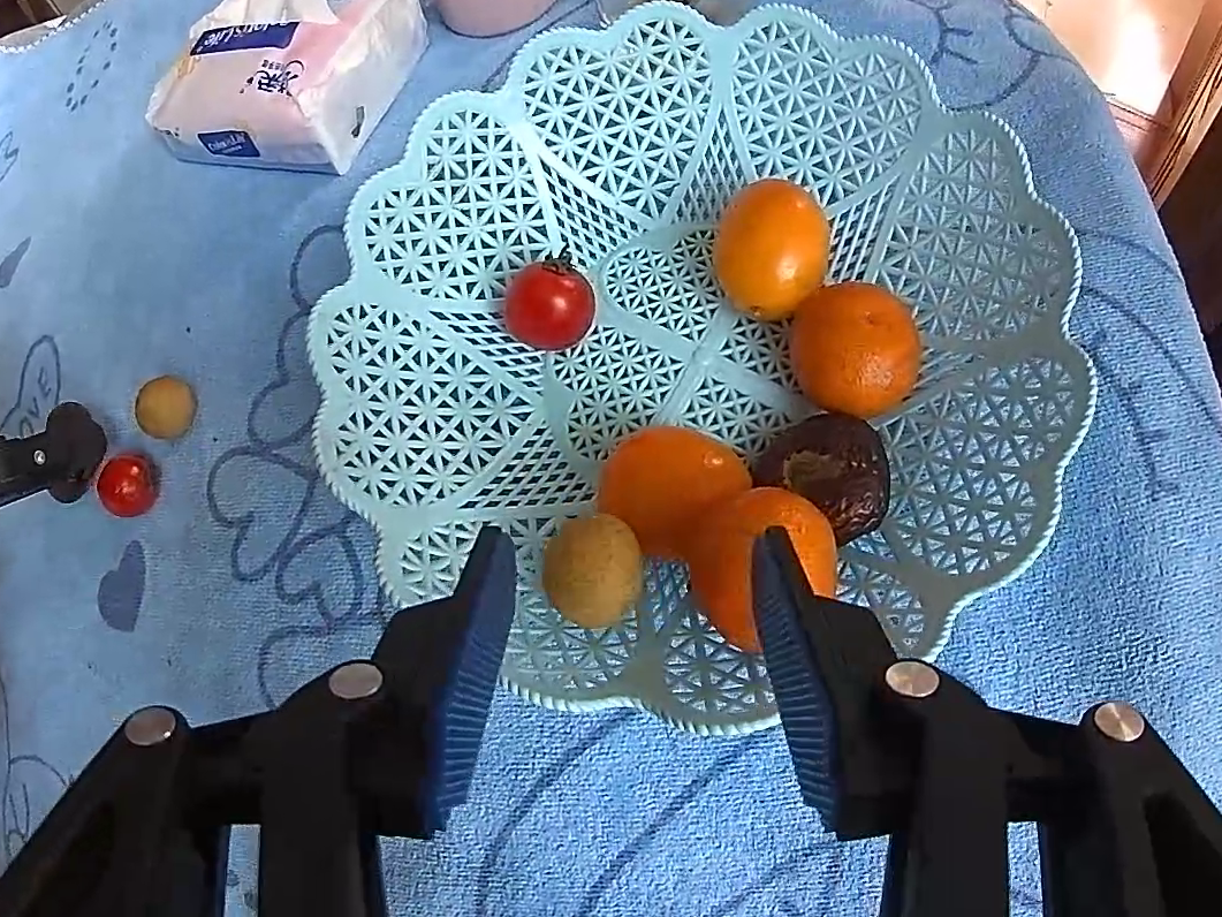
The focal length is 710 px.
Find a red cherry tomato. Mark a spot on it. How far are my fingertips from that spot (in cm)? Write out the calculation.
Where the fingertips would meet: pixel (632, 566), depth: about 12.9 cm
Red cherry tomato: pixel (548, 309), depth: about 21.6 cm
Ahead = object depth - fingertip depth = 21.6 - 12.9 = 8.7 cm
Right of the fingertips: about -2.5 cm
Down from the fingertips: about -5.5 cm
Straight-line distance = sqrt(ahead^2 + right^2 + down^2) = sqrt(8.7^2 + (-2.5)^2 + (-5.5)^2) = 10.6 cm
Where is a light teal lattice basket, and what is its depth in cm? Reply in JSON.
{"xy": [612, 148], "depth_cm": 24.1}
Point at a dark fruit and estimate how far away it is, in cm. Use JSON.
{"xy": [829, 460], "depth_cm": 18.1}
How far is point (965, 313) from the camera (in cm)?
19.5
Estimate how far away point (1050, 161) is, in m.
0.218
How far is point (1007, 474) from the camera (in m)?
0.162
